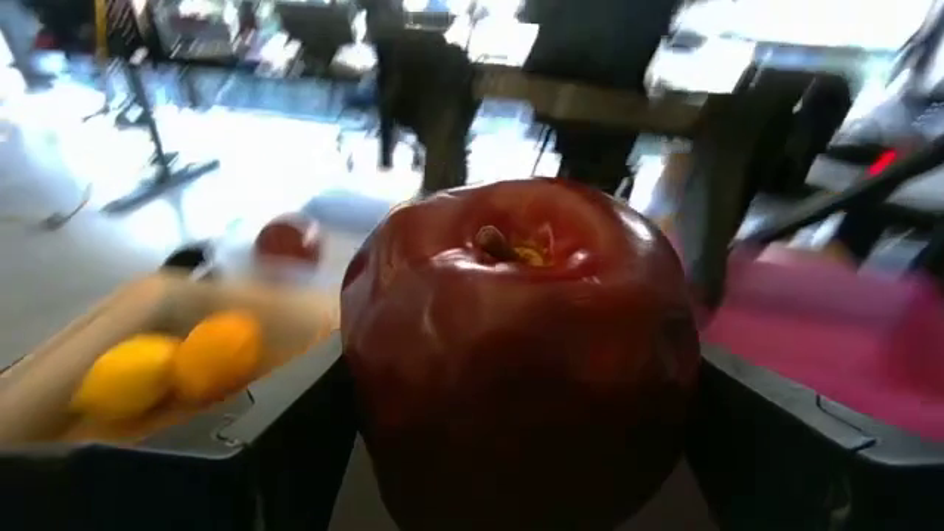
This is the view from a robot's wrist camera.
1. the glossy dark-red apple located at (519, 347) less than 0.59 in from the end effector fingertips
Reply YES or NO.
NO.
